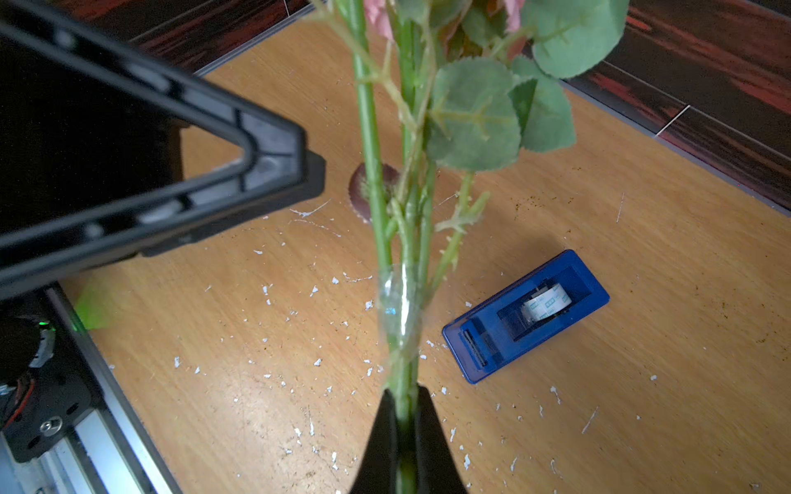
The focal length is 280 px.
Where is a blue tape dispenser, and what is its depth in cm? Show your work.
Location: (558, 294)
Edges: (455, 358), (591, 273)
Apparent span = √((591 - 455)² + (358 - 273)²) = 160 px
Physical span ≈ 15.6 cm
Distance = focal length × physical span / apparent span = 280 × 15.6 / 160 = 27.3 cm
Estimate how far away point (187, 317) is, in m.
0.321
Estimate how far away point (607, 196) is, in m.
0.387
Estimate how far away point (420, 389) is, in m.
0.091
